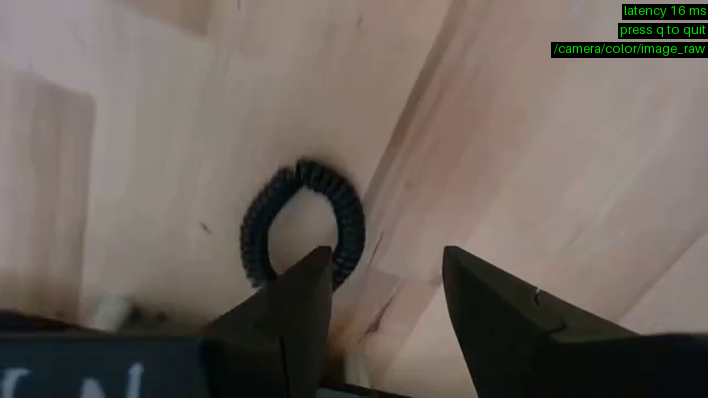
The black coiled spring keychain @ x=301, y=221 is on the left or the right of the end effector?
left
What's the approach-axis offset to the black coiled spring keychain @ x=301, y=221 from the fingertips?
approx. 3.4cm
